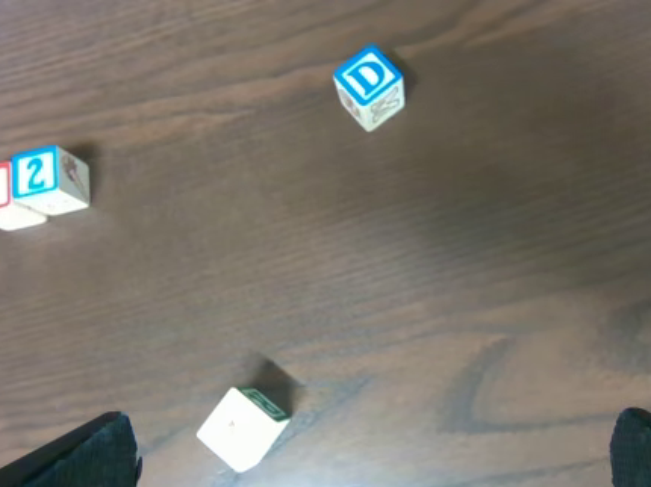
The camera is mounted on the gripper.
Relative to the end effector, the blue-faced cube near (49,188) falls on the left.
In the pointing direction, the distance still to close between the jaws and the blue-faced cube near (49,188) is 21 cm.
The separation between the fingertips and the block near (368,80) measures 23 cm.
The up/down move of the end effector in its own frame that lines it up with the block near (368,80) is 5 cm up.
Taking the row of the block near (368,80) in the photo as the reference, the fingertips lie below it.
